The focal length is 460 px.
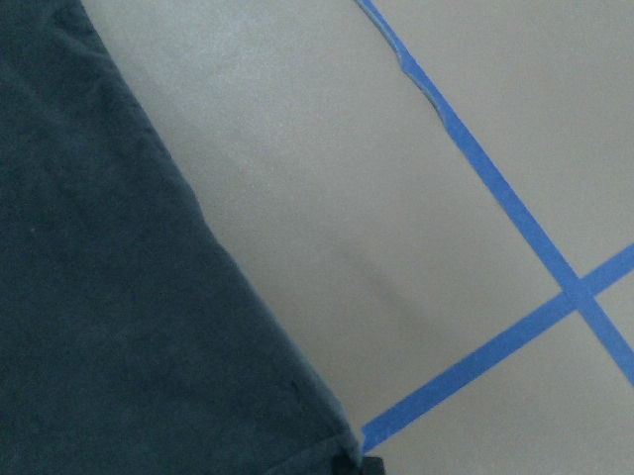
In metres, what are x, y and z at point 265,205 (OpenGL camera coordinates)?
(-0.026, 0.015, -0.224)

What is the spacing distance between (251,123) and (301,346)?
0.114m

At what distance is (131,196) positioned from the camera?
20.9 centimetres

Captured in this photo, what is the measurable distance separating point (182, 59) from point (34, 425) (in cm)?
18.6

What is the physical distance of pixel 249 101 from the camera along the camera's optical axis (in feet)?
0.777

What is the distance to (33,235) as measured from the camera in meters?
0.210

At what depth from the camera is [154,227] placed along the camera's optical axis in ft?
0.674

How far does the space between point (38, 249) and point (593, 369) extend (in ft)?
0.843

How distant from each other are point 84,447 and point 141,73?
0.593ft

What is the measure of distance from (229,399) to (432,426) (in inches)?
3.50

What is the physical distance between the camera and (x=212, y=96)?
0.238 metres

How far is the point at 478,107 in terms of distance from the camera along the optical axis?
0.772ft

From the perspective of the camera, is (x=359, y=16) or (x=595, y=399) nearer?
(x=595, y=399)

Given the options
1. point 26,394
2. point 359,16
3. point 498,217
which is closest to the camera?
point 26,394

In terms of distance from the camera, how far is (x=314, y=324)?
0.211 meters

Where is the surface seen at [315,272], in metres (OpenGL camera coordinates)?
(-0.001, -0.017, -0.216)

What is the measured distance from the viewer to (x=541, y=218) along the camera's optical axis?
0.727 feet

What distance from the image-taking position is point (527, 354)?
207 mm

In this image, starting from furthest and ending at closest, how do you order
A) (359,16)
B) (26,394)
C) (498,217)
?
(359,16), (498,217), (26,394)

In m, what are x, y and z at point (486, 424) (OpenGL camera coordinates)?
(0.074, -0.082, -0.200)

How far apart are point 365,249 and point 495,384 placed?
8.4cm

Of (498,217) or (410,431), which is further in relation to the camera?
(498,217)
